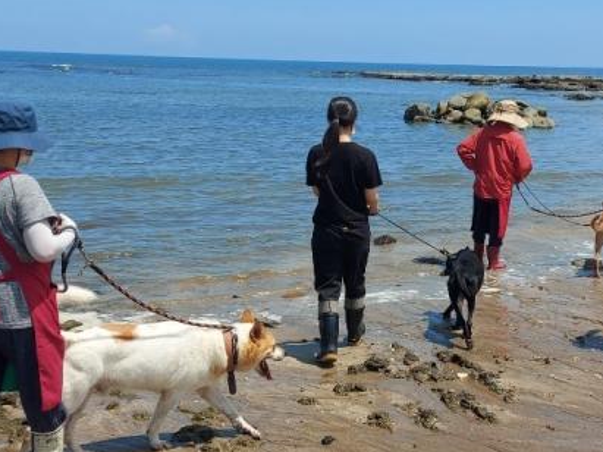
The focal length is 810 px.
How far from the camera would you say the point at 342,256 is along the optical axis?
6663 mm

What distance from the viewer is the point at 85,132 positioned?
29997 millimetres

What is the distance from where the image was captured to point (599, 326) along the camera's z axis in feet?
24.8

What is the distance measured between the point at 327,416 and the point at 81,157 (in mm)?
17943

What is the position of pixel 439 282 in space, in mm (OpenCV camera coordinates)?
(1637, 664, 9532)

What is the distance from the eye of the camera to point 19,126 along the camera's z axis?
3.99 metres

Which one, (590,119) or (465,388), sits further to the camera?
(590,119)

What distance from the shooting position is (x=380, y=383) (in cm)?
613

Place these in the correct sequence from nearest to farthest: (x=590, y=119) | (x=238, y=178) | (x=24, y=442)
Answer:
(x=24, y=442)
(x=238, y=178)
(x=590, y=119)

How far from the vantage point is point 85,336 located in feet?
15.2

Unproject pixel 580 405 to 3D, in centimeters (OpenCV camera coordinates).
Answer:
(195, 126, 563)

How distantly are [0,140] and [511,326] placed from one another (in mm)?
5237

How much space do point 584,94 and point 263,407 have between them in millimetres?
58378

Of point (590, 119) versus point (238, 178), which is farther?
point (590, 119)

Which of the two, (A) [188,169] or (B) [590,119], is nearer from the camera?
(A) [188,169]

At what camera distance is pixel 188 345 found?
16.0 ft

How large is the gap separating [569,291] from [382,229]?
172 inches

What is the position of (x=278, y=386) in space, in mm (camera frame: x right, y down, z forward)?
(-167, 1191, 6093)

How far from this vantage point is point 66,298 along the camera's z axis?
4566 mm

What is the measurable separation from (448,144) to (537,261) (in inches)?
728

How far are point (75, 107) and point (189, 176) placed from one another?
28816 millimetres

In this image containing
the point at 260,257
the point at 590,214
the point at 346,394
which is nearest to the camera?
the point at 346,394

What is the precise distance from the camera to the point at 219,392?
519cm
